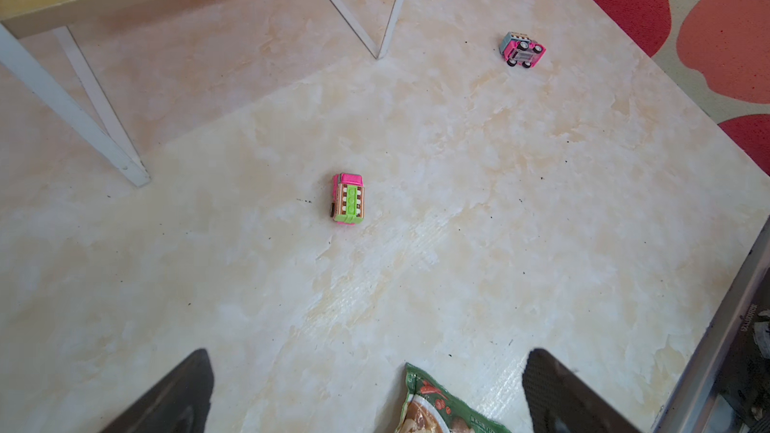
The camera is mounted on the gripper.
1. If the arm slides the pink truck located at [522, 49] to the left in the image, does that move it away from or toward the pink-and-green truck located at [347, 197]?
Toward.
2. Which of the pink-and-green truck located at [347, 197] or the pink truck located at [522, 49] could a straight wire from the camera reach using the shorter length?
The pink-and-green truck.
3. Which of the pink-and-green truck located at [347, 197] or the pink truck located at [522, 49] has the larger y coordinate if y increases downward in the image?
The pink-and-green truck.
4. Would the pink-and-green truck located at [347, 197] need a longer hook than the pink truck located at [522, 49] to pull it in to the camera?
No.
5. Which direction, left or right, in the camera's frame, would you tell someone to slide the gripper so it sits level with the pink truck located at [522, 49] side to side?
Right.
